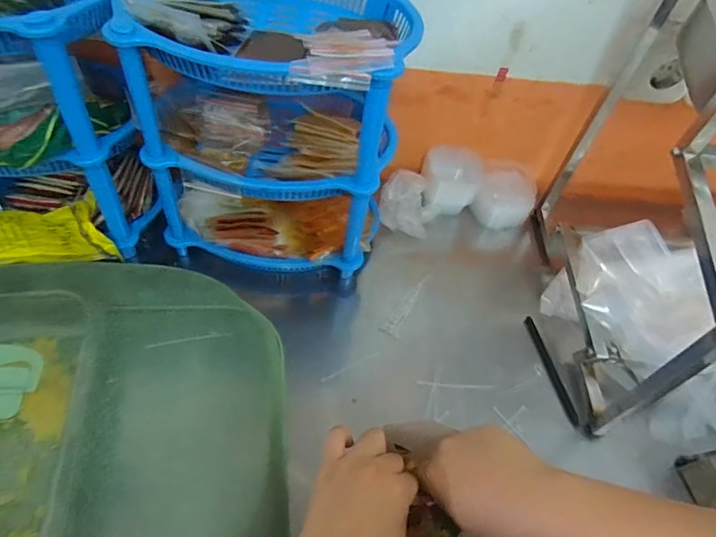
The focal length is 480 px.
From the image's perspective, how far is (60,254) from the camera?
501mm

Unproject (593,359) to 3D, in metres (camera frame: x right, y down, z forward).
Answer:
(0.274, 0.105, 0.587)

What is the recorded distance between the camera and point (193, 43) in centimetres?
39.0

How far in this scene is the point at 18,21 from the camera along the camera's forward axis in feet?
1.226

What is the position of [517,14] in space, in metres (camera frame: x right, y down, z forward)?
(0.189, -0.303, 0.569)

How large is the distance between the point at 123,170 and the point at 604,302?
25.72 inches

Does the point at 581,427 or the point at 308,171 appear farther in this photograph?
the point at 581,427

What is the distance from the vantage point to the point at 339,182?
51.2cm

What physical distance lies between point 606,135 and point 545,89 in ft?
0.713

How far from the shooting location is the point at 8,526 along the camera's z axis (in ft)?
1.401

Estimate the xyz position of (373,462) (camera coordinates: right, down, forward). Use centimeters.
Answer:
(1.1, 14.5, 37.3)

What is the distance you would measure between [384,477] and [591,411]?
1.028ft

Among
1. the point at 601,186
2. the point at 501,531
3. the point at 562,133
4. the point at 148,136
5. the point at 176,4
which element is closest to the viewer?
the point at 501,531

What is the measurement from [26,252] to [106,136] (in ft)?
0.478

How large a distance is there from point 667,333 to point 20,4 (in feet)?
2.511

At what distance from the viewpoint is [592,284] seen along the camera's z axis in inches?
24.26

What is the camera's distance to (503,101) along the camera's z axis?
2.195 feet

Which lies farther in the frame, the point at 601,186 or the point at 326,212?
the point at 601,186

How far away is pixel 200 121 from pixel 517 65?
407 mm

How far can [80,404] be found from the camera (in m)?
0.463

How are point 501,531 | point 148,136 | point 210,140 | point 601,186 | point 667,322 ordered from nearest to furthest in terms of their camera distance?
point 501,531
point 148,136
point 210,140
point 667,322
point 601,186

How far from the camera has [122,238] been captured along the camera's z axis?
593 millimetres

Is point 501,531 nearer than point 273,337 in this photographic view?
Yes
